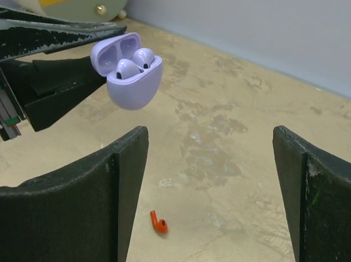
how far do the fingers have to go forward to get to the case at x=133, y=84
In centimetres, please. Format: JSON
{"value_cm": 3.9}
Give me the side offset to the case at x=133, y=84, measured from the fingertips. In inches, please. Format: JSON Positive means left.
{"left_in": 2.0}
